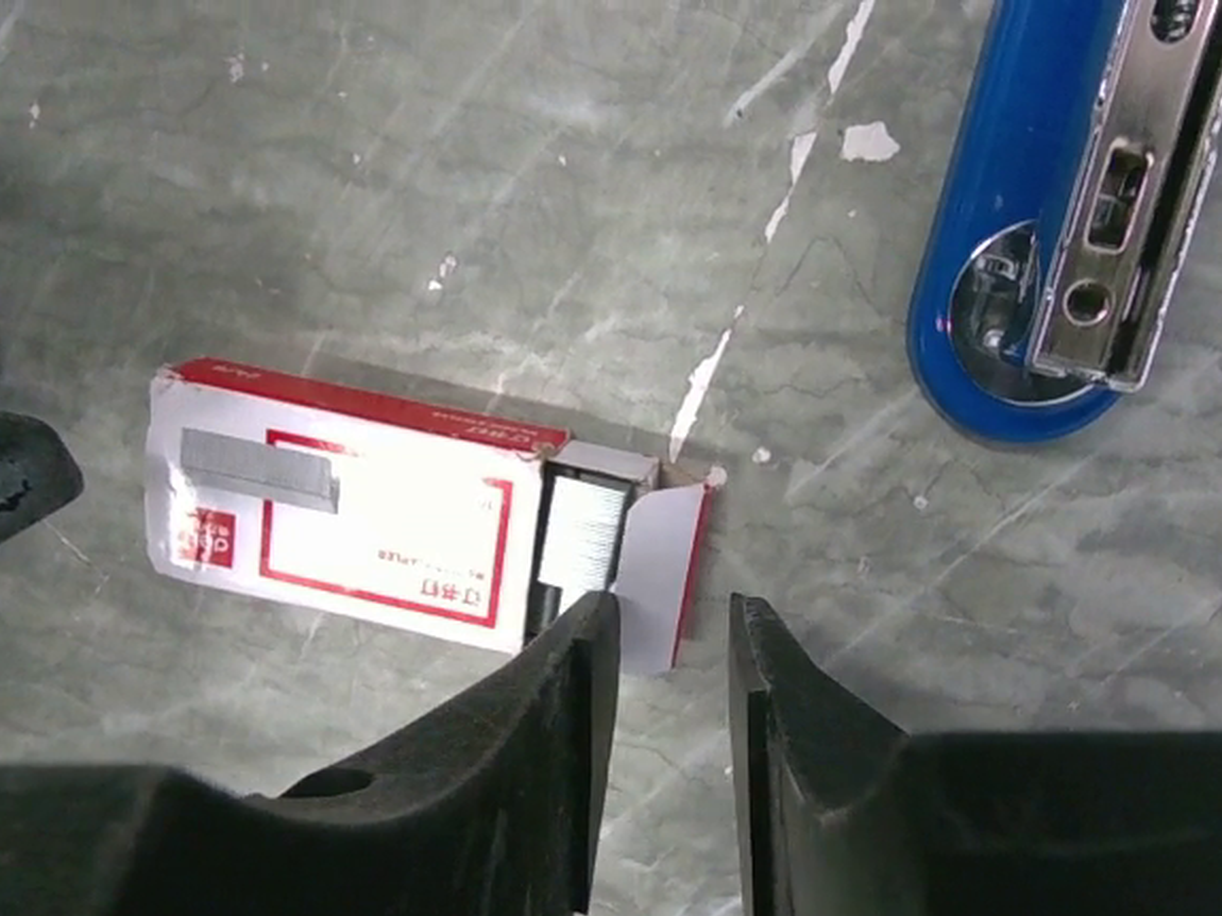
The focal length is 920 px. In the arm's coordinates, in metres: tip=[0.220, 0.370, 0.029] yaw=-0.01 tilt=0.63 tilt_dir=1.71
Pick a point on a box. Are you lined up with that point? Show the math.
Box: pixel (411, 515)
Going straight down, the gripper lands at: (684, 592)
Gap right in the image: about -0.045 m
Gap up in the image: about 0.016 m
Image right, in the arm's axes = (cos(yaw), sin(yaw)) = (cos(-0.01), sin(-0.01)) = (1.000, -0.010)
Image up, in the arm's axes = (-sin(yaw), cos(yaw)) = (0.010, 1.000)
Move = gap right * image right + gap up * image up = -0.045 * (1.000, -0.010) + 0.016 * (0.010, 1.000) = (-0.045, 0.016) m
Goal = tip + move = (0.220, 0.370) + (-0.045, 0.016) = (0.175, 0.386) m
Distance to move = sqrt((-0.045)^2 + 0.016^2) = 0.048 m
Lined up (within 0.02 m)? 0.048 >= 0.02, so no
